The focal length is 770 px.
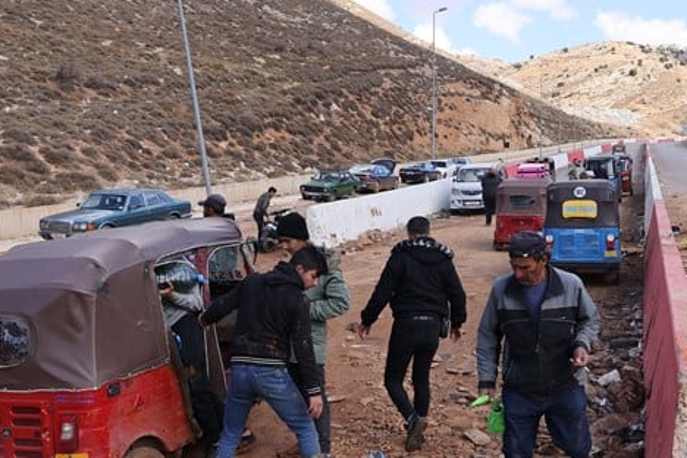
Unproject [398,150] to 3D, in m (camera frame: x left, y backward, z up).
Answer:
(-4.00, -55.95, 5.67)

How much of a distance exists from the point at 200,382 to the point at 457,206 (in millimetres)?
20322

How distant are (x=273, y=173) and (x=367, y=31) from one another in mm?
39116

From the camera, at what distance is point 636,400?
22.3 ft

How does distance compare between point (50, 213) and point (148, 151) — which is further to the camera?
point (148, 151)

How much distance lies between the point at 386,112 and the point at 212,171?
22187 millimetres

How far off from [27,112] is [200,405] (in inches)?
1287

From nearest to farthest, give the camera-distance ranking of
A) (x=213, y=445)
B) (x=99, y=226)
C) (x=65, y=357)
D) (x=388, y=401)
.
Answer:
(x=65, y=357)
(x=213, y=445)
(x=388, y=401)
(x=99, y=226)

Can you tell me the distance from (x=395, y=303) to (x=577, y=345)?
79.8 inches

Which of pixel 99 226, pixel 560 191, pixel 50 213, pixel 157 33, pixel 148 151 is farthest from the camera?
pixel 157 33

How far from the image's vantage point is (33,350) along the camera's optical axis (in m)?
5.01

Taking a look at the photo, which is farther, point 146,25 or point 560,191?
point 146,25

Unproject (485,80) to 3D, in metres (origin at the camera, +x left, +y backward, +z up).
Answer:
(-13.96, -75.72, 14.68)

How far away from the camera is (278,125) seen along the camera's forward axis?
4707 centimetres

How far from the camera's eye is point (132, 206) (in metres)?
20.6

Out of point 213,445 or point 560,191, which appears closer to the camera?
point 213,445

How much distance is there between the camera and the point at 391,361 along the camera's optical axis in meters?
6.37

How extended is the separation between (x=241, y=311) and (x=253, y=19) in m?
62.3

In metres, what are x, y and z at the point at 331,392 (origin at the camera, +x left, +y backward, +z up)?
(0.13, -8.05, -1.71)

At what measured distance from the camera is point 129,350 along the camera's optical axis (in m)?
5.32

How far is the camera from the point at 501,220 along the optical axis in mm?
17193

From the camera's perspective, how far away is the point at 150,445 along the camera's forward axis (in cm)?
550

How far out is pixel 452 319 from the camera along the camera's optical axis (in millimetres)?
6291
